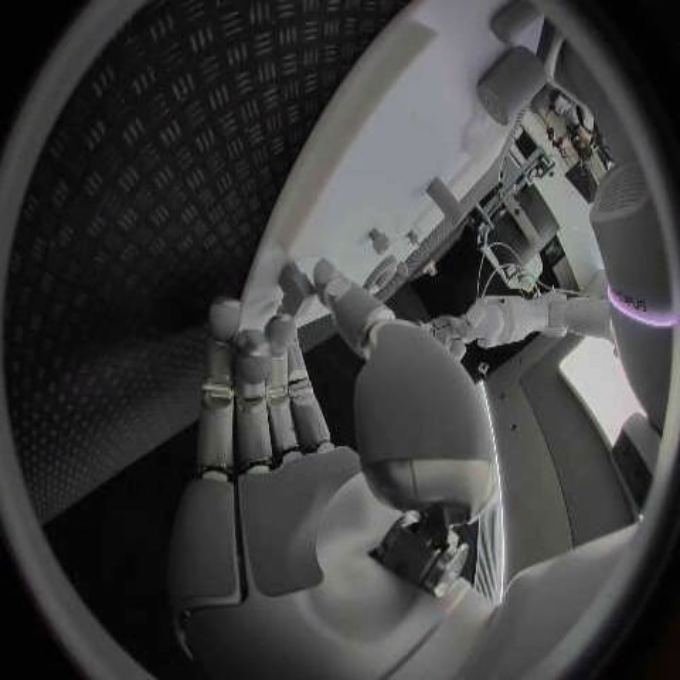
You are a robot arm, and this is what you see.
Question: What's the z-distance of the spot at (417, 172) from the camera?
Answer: 4.2 inches.

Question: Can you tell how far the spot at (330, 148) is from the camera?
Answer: 2.5 inches.

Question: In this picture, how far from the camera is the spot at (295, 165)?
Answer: 2.8 inches.

